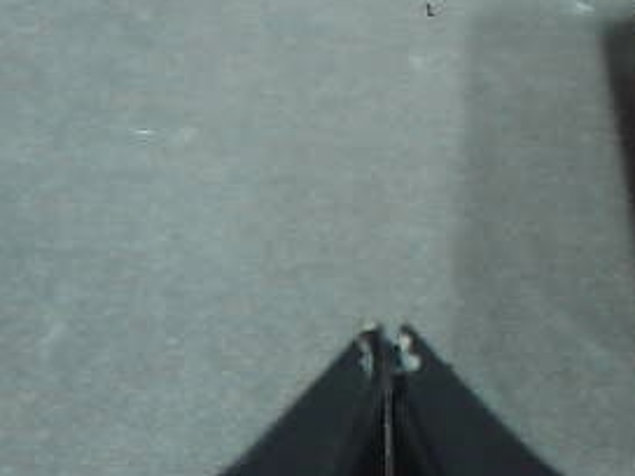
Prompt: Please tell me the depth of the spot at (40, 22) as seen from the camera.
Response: 47 cm

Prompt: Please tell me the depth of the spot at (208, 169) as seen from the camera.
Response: 38 cm

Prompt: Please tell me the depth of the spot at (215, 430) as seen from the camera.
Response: 28 cm

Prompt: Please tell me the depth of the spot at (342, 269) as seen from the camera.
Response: 33 cm

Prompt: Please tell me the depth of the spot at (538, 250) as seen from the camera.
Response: 34 cm

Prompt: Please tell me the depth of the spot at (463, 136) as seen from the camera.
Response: 40 cm

